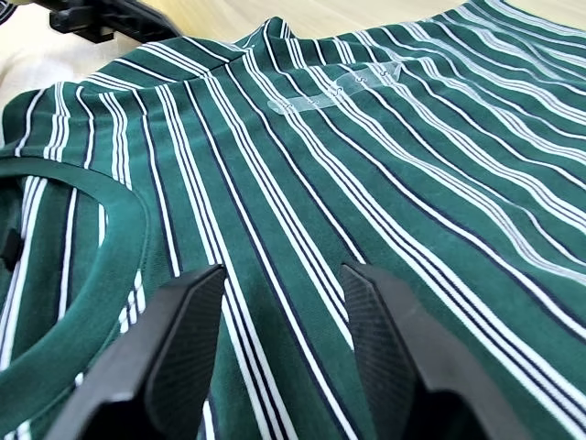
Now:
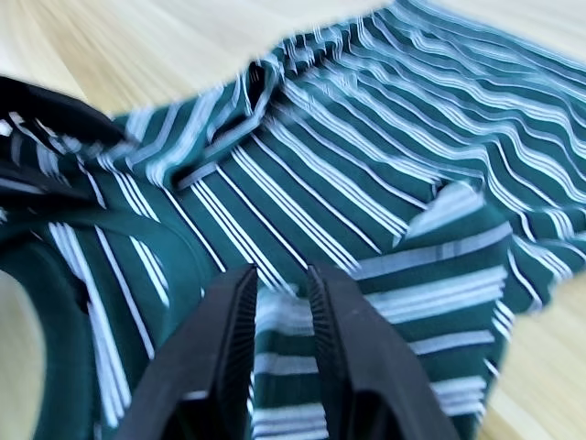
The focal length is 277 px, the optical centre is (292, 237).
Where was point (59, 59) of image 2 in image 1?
hidden
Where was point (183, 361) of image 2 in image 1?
on the gripper
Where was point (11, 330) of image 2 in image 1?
out of view
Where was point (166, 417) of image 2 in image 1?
on the gripper
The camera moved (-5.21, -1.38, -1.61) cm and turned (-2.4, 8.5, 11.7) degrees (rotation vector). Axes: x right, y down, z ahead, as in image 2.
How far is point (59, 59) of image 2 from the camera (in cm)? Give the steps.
In image 1: hidden, so can't triangulate
Depth ~ 30.1 cm
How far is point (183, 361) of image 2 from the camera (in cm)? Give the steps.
In image 1: it moves with the camera, so can't triangulate
Depth ~ 5.9 cm
